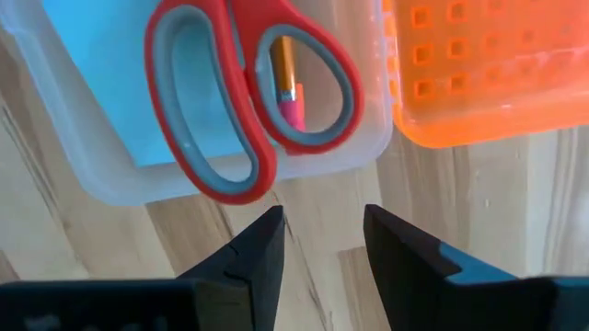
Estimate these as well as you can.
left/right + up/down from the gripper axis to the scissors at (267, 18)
2.1 centimeters to the left / 6.7 centimeters up
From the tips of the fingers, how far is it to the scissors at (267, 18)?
Approximately 7.1 centimeters
